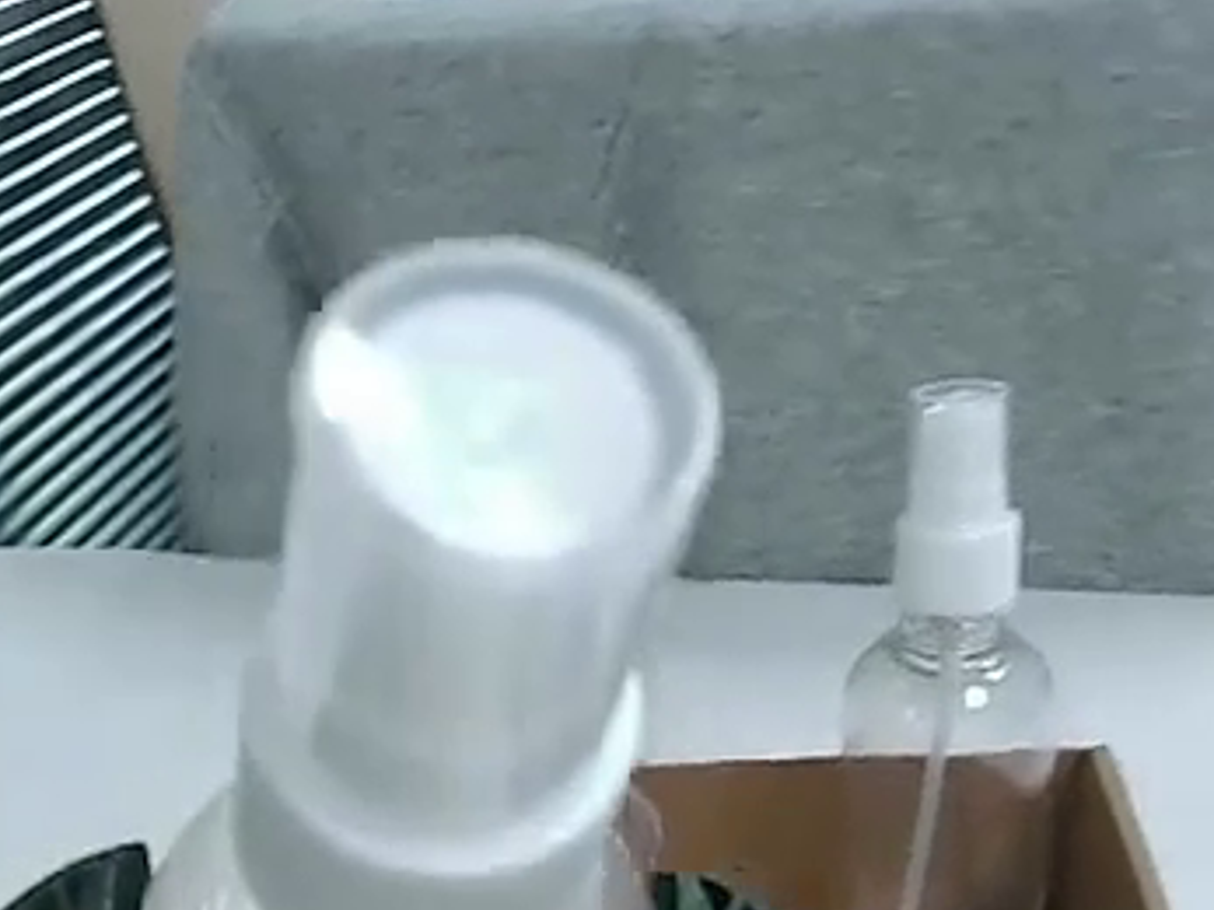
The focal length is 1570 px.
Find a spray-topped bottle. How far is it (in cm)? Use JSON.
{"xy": [949, 701], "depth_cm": 31.1}
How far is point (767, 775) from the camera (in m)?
0.375
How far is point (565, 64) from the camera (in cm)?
45.8
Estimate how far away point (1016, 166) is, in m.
0.419
